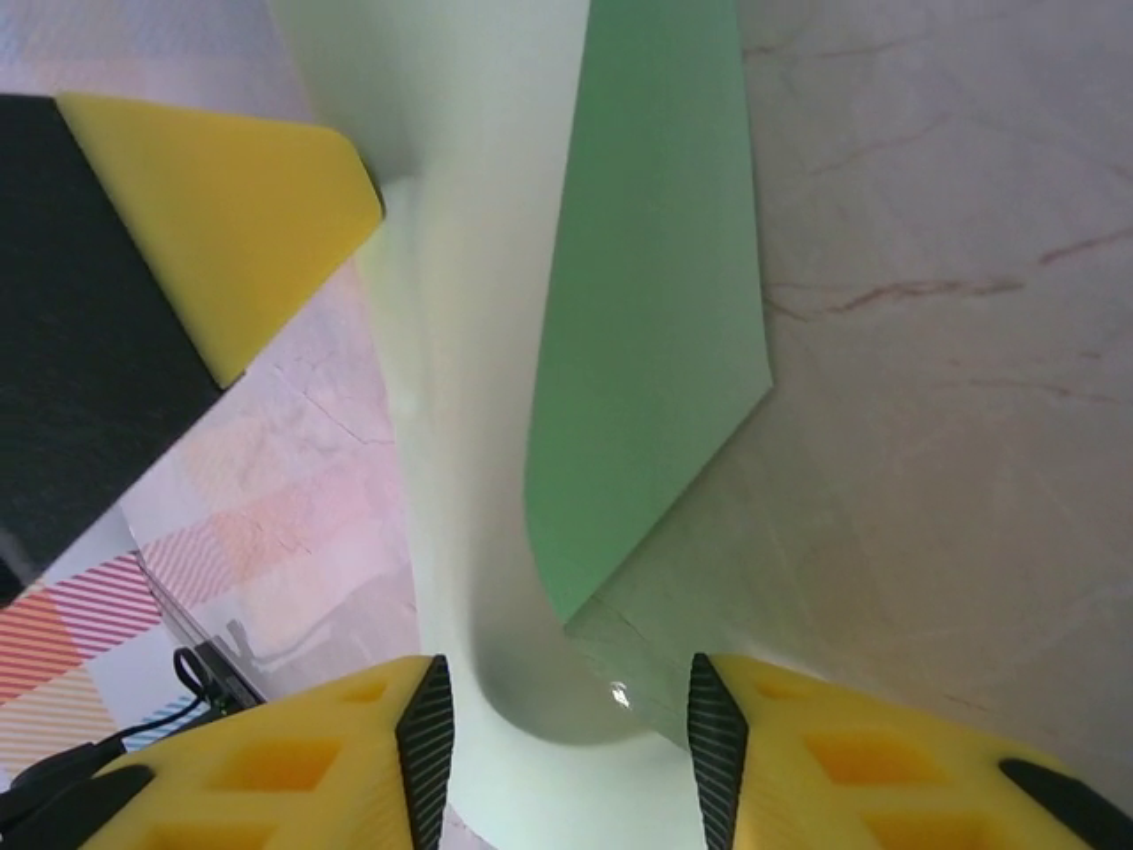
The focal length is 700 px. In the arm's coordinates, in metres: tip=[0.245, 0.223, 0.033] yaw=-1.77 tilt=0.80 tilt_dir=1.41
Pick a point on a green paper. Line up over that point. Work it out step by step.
Green paper: pixel (655, 367)
Going straight down, the gripper lands at: (685, 598)
Offset right in the image ≈ -0.006 m
Offset up in the image ≈ 0.039 m
Image right, in the arm's axes = (cos(yaw), sin(yaw)) = (cos(-1.77), sin(-1.77)) = (-0.198, -0.980)
Image up, in the arm's axes = (-sin(yaw), cos(yaw)) = (0.980, -0.198)
Move = offset right × image right + offset up × image up = -0.006 × (-0.198, -0.980) + 0.039 × (0.980, -0.198) = (0.039, -0.002) m
Goal = tip + move = (0.245, 0.223) + (0.039, -0.002) = (0.284, 0.221) m
Distance to move = √(0.039² + (-0.002)²) = 0.039 m
Lined up to begin with (within 0.02 m)? 0.039 ≥ 0.02, so no
